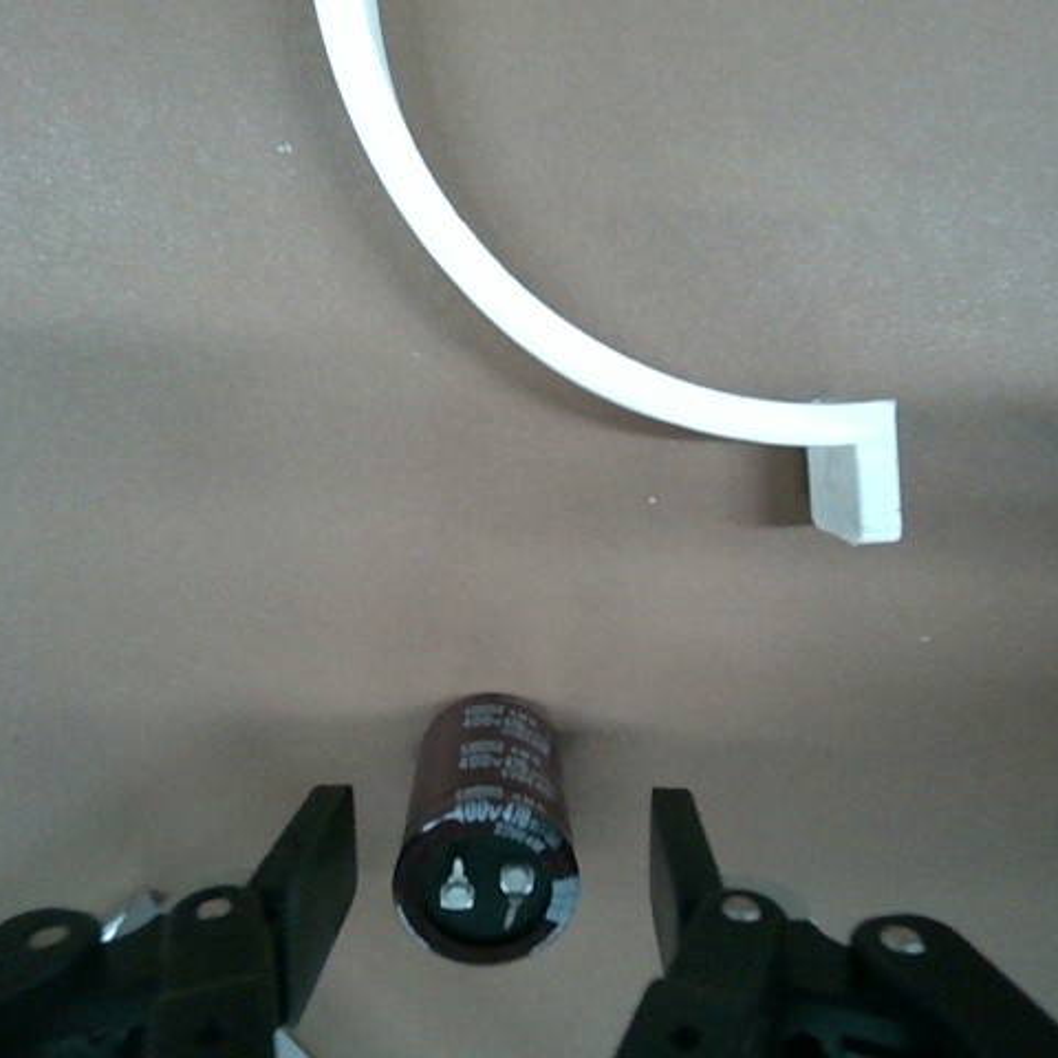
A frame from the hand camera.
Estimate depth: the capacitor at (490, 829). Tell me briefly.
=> Depth: 13.5 cm.
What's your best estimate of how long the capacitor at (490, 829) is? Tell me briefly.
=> around 5.2 cm
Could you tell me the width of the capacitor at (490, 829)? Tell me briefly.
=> Roughly 2.7 cm.
